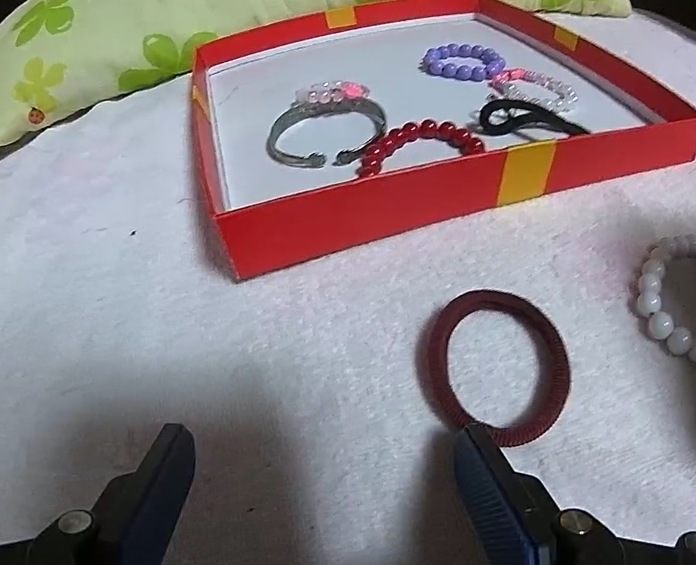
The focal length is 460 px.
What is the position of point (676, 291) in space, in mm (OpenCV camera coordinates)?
(131, 1, 149)

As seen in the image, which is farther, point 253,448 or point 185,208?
point 185,208

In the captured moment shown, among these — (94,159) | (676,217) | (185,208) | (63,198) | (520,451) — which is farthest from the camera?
(94,159)

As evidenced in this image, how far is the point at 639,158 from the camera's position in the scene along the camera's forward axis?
19.2cm

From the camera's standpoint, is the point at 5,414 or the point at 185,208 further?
the point at 185,208

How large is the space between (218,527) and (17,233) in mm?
232

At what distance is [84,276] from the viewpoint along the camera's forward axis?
0.639 ft

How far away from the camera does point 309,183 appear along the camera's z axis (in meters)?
0.211

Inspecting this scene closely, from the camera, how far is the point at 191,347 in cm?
16.0

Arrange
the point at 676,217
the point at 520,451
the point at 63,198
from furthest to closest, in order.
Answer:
the point at 63,198 > the point at 676,217 > the point at 520,451

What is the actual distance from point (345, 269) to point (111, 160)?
7.98 inches

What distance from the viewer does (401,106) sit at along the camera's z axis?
0.252 m

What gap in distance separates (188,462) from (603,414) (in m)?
0.123

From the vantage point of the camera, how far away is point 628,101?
0.809 feet

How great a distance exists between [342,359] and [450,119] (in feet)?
0.512

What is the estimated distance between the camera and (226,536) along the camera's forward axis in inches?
4.45

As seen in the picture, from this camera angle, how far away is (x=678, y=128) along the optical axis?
0.184 meters

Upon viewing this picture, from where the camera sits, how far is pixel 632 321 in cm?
14.4

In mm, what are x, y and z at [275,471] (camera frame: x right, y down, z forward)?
(-21, 55, 126)

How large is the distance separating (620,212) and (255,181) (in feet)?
0.573

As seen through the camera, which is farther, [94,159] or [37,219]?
[94,159]

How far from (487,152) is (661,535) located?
0.145m

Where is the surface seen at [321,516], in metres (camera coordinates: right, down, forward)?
(-0.007, 0.065, 0.116)
